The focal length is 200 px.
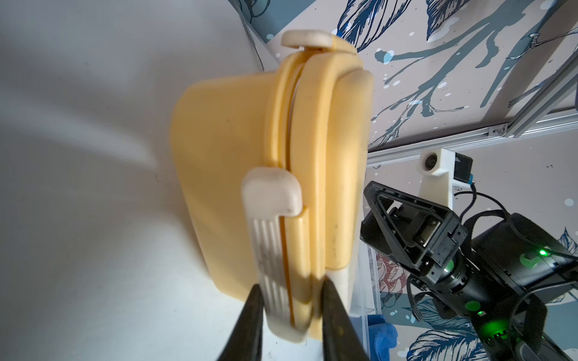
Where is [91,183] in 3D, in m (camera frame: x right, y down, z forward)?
(-0.090, 0.003, 0.093)

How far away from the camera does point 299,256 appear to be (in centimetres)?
6.7

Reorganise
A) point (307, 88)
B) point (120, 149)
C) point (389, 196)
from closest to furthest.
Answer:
point (307, 88) → point (120, 149) → point (389, 196)

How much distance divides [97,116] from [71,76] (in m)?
0.02

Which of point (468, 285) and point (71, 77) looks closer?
point (71, 77)

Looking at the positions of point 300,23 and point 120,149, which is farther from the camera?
point 300,23

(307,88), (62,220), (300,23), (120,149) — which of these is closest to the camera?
(307,88)

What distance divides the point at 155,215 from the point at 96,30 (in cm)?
9.4

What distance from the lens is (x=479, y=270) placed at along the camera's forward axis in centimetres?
22.7

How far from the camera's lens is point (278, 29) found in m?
0.29

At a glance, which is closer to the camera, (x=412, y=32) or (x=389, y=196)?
(x=389, y=196)

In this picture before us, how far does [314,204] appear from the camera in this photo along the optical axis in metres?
0.06

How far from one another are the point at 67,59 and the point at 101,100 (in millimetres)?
18

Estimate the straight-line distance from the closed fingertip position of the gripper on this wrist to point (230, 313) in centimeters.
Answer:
8.2

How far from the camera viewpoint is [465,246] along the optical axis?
23.0 centimetres

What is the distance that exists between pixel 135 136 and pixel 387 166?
0.77 metres

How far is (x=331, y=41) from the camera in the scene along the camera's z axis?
76mm

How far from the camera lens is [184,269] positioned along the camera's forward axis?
4.91 inches

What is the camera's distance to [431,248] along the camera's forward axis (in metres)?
0.19

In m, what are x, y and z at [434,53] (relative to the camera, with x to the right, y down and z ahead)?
(0.272, -0.214, 0.374)

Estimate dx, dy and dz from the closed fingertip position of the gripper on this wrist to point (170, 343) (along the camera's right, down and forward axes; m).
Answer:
(-0.065, 0.036, 0.016)

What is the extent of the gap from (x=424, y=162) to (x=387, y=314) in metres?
0.61

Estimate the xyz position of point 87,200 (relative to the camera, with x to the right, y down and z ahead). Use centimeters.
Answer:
(-9.0, 1.0, 9.1)

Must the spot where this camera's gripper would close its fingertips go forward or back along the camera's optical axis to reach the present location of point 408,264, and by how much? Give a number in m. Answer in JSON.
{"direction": "forward", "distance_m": 0.096}

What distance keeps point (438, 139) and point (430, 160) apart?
503mm

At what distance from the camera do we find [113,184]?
0.10 metres

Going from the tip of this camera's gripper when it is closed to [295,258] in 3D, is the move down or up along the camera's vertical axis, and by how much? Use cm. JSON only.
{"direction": "up", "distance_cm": 2.5}
